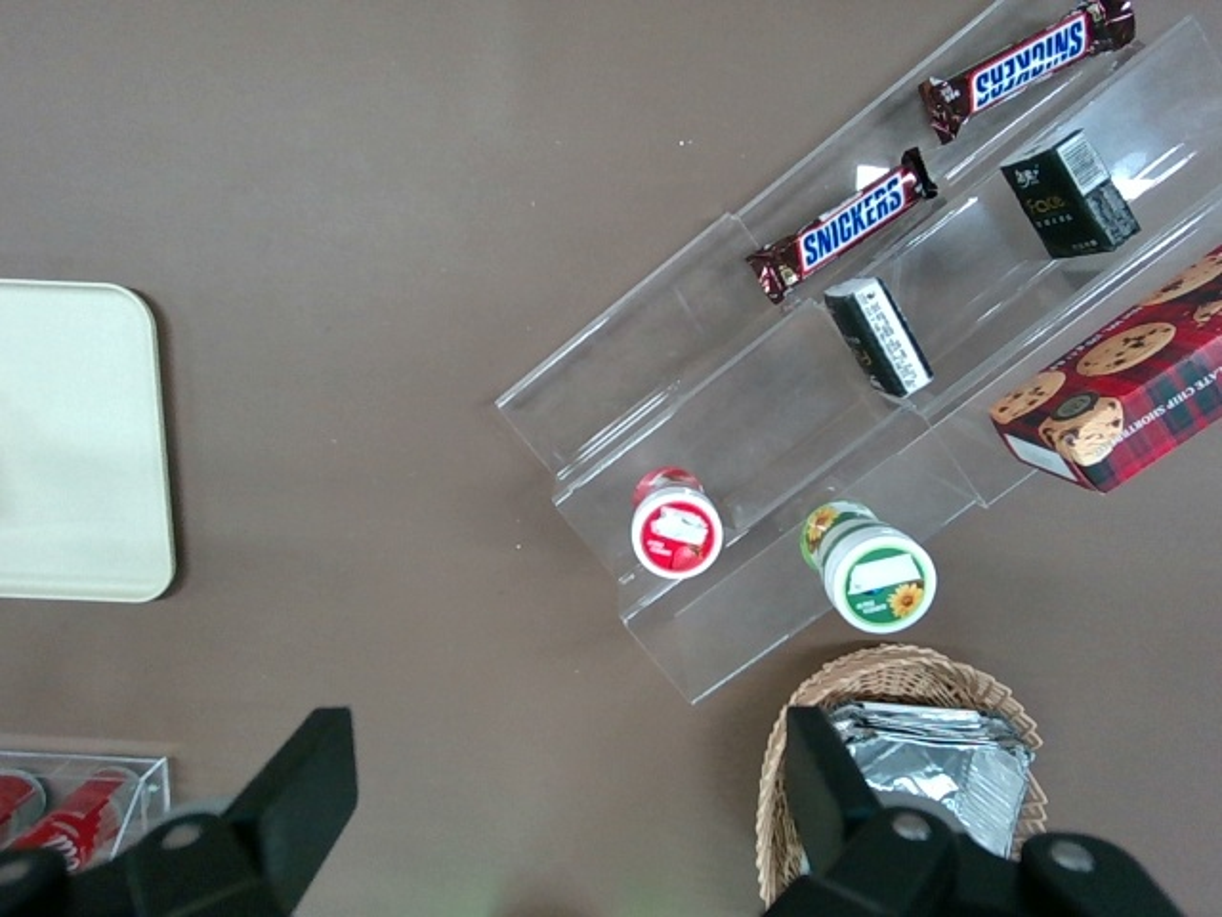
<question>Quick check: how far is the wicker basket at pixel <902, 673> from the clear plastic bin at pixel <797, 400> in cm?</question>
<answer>Around 24.2 cm.</answer>
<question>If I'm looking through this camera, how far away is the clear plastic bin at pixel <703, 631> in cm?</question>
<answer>About 57.7 cm from the camera.</answer>
